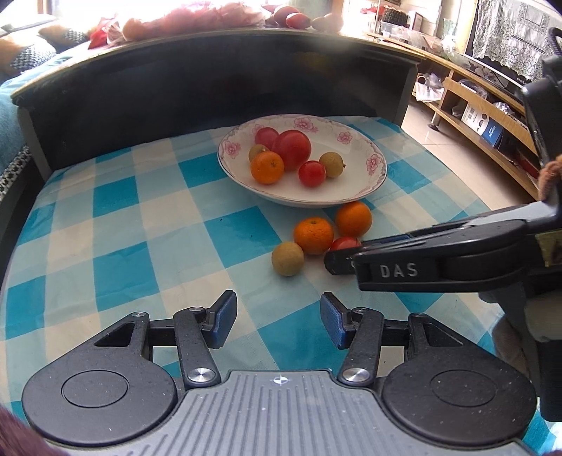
Can you confirm whether the small brownish-green fruit at column 287, row 257 is narrower than 10 mm? (yes/no)

no

Would you say the small red tomato at column 313, row 171 is narrower than 40 mm? (yes/no)

yes

Down or up in the picture: which way must the small brownish-green fruit at column 287, row 257 go to end up at the white floral plate at column 364, row 174?

up

Toward the small red tomato at column 313, row 171, does the small brownish-green fruit at column 287, row 257 need to move up or down in the image?

up

